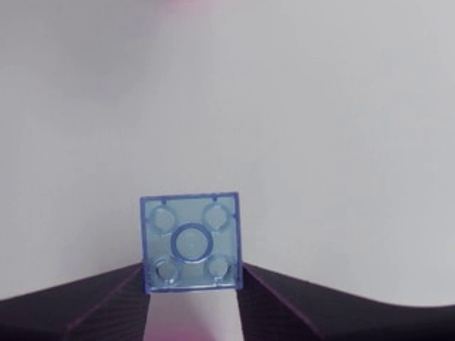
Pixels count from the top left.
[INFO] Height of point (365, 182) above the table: 0 millimeters
